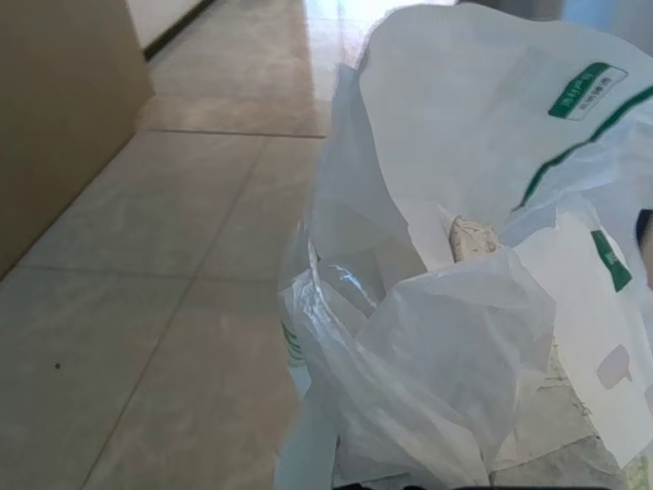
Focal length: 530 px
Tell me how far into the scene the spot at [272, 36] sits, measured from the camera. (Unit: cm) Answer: I'd estimate 233.8 cm.
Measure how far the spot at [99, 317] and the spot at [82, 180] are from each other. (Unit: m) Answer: Looks like 0.509 m.
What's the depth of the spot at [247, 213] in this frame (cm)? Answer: I'd estimate 137.1 cm.
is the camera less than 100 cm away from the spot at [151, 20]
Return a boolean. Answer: False
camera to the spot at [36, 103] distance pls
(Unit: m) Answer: It's 1.329 m away.
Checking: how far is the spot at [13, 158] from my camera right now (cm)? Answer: Its depth is about 126.7 cm.
